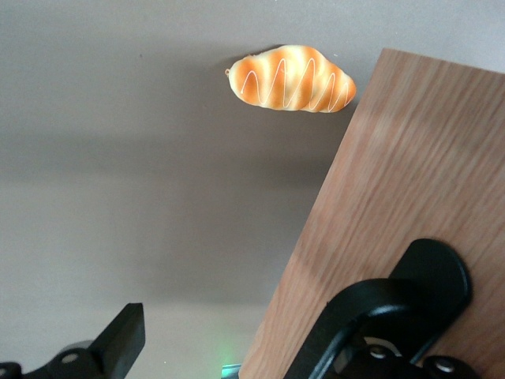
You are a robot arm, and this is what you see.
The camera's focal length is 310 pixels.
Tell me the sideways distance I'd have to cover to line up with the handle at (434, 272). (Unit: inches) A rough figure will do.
3 in right.
